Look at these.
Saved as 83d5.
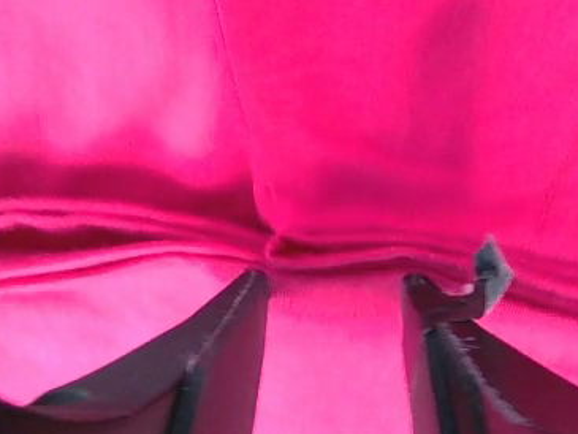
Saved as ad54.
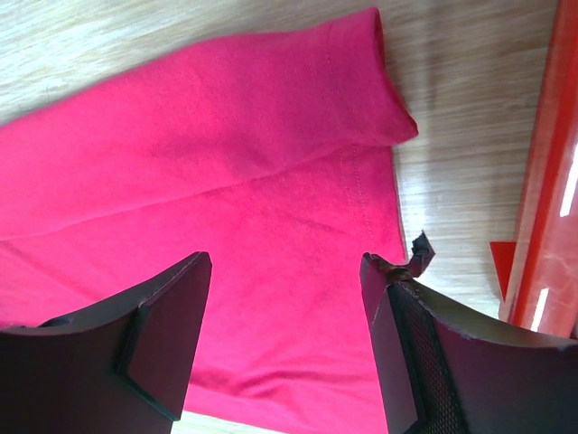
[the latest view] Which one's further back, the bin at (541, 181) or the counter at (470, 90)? It's the counter.
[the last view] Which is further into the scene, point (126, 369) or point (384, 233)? Point (384, 233), it's more distant.
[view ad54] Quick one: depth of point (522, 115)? Depth: 13.8cm.
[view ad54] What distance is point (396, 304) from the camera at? Point (396, 304) sits about 10.2cm away.
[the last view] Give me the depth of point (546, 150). Estimated at 7.5cm.
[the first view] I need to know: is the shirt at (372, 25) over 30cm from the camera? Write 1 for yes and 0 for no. 0
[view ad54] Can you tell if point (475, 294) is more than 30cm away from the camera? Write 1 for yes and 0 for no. 0
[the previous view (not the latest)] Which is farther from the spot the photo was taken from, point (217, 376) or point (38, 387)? Point (38, 387) lies farther out.
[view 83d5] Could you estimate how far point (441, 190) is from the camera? Roughly 13.7cm.
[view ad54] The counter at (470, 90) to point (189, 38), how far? I'd say 12.1cm.
